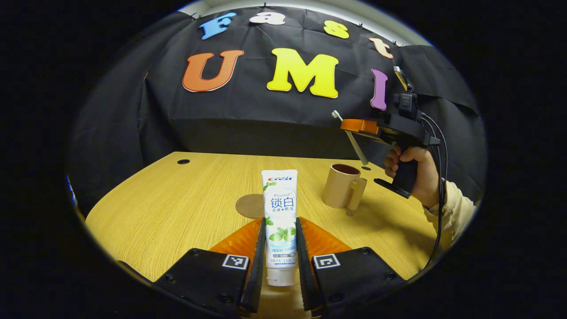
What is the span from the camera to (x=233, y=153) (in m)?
0.59

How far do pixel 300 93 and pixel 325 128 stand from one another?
21.3 centimetres

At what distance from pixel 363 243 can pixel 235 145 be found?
1.899ft

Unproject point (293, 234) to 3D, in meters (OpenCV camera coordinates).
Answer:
(0.010, 0.073, 0.112)

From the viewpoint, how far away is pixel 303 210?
0.892 feet

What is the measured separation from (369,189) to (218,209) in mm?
421

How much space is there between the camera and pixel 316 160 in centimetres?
63.3

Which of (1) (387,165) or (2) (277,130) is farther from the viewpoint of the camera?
(2) (277,130)

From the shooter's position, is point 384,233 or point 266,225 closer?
point 266,225

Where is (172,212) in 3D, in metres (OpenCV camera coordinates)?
(-0.207, 0.108, 0.192)

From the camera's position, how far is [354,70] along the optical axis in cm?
52.5

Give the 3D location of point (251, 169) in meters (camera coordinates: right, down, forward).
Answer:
(-0.103, 0.024, 0.460)

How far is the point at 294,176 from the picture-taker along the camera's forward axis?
5.18 inches

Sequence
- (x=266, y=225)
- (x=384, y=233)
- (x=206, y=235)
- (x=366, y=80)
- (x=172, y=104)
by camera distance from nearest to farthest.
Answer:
(x=266, y=225)
(x=206, y=235)
(x=384, y=233)
(x=172, y=104)
(x=366, y=80)

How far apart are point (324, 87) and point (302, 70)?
0.14 metres

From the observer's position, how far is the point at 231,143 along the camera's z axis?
1.865 feet

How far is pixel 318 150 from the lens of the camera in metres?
0.66

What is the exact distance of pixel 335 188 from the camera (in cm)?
27.2

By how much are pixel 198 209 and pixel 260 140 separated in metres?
0.42

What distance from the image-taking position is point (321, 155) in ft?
2.21

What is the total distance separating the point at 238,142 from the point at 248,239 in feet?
1.73

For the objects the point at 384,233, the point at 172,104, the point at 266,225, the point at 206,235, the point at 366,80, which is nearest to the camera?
the point at 266,225
